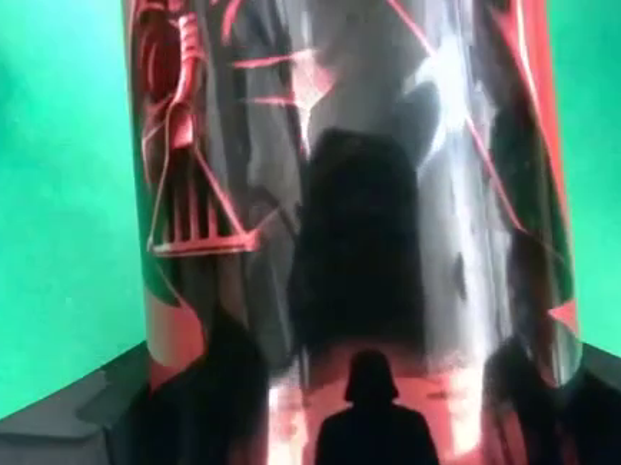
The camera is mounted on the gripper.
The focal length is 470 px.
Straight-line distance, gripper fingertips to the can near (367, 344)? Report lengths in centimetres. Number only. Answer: 4.6
